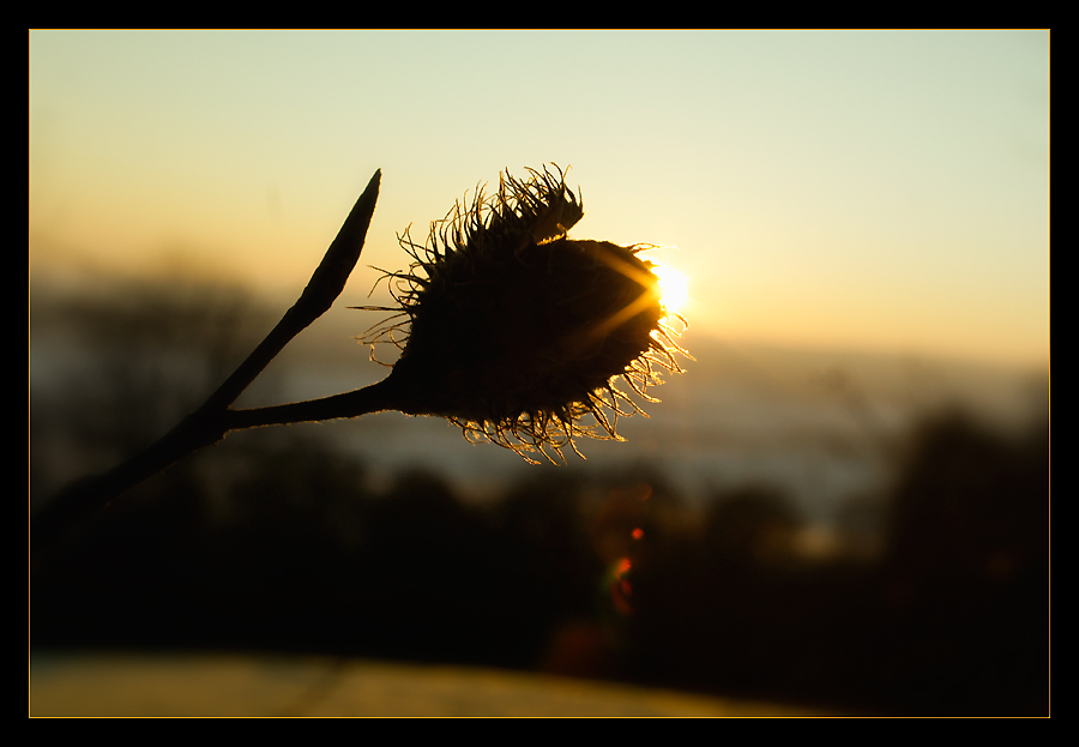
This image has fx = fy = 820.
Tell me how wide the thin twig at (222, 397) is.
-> 0.3 cm
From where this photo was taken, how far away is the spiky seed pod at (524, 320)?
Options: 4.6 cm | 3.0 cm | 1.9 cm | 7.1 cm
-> 7.1 cm
